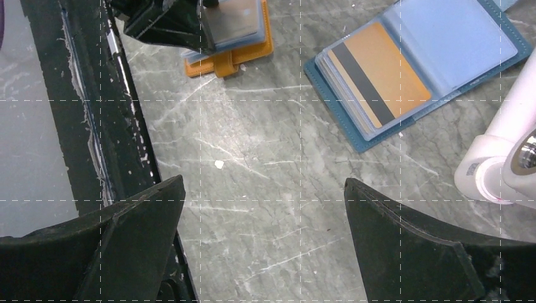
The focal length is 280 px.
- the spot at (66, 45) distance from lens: 353mm
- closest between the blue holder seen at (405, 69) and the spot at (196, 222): the blue holder seen at (405, 69)
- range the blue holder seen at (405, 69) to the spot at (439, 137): 67mm
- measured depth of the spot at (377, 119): 240mm
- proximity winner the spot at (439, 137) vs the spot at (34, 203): the spot at (439, 137)
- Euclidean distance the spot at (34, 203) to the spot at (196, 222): 235mm
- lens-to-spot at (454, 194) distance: 237mm
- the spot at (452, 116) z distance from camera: 240mm
